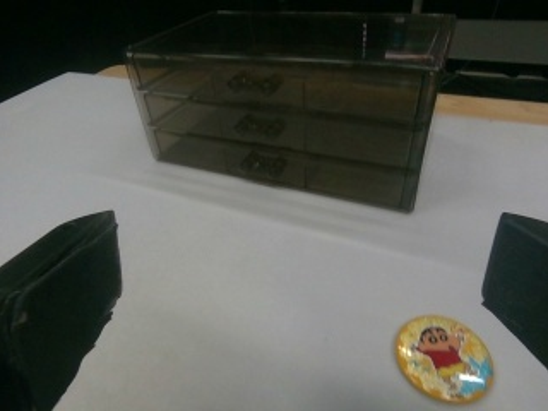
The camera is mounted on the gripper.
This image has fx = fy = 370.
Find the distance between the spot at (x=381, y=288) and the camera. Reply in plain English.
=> In this image, the depth of the spot at (x=381, y=288) is roughly 0.222 m.
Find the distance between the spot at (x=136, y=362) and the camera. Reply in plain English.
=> The spot at (x=136, y=362) lies at roughly 0.195 m from the camera.
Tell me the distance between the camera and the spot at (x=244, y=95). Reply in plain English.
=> In this image, the depth of the spot at (x=244, y=95) is roughly 0.267 m.
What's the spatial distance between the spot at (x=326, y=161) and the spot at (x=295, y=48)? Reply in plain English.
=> From the spot at (x=326, y=161) to the spot at (x=295, y=48) it is 0.163 m.
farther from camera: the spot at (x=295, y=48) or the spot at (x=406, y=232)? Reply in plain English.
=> Between the spot at (x=406, y=232) and the spot at (x=295, y=48), the one that lies farther from the camera is the spot at (x=295, y=48).
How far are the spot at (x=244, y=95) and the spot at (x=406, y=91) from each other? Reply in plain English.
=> A straight line from the spot at (x=244, y=95) to the spot at (x=406, y=91) would be 0.111 m long.
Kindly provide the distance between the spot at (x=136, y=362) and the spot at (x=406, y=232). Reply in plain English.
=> The segment joining the spot at (x=136, y=362) and the spot at (x=406, y=232) has a length of 0.187 m.
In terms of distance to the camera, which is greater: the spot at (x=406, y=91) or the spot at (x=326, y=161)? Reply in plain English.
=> Of the spot at (x=406, y=91) and the spot at (x=326, y=161), the one with the larger depth is the spot at (x=326, y=161).
